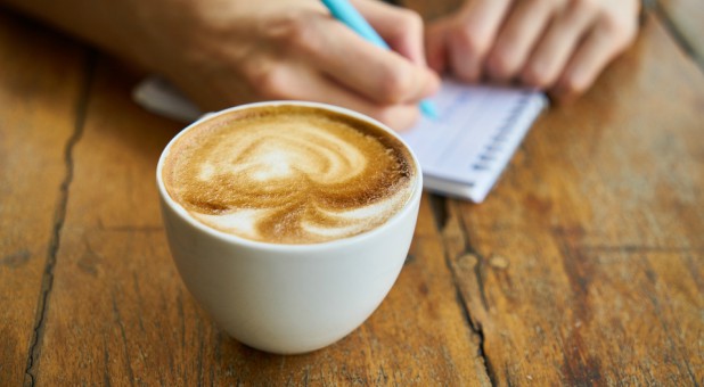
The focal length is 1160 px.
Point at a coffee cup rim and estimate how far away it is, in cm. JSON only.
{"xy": [286, 246], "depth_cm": 39.6}
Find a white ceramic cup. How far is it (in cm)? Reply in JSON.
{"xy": [288, 272], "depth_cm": 40.3}
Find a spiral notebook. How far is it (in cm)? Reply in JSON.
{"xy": [434, 142], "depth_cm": 59.9}
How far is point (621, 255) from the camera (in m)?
0.531
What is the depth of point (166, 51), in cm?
60.6
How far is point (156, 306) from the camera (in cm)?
47.9
